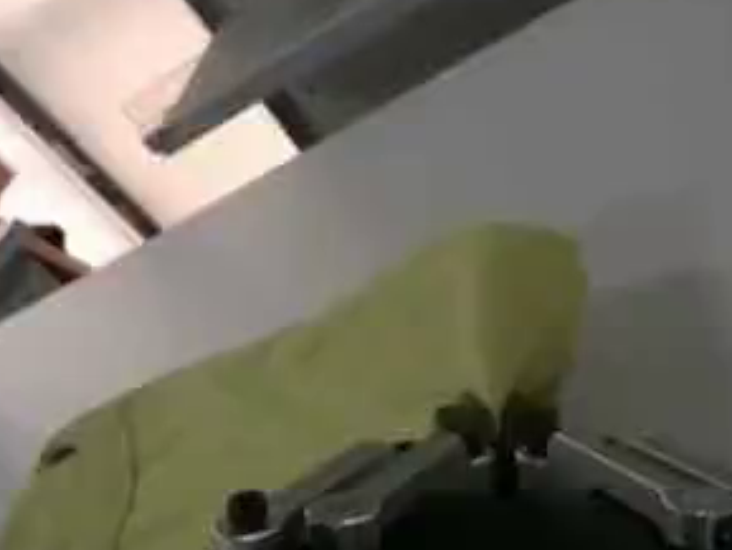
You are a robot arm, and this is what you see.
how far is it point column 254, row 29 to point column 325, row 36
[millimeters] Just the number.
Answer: 250
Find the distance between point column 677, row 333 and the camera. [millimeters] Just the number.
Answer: 248
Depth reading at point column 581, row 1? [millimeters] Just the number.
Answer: 455
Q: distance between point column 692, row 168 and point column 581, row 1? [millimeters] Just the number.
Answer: 197
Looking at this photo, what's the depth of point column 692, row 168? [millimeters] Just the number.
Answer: 295
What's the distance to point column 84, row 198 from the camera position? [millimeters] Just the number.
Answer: 2124
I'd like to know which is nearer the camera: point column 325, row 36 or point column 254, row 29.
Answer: point column 325, row 36
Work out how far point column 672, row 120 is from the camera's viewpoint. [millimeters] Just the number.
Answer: 324
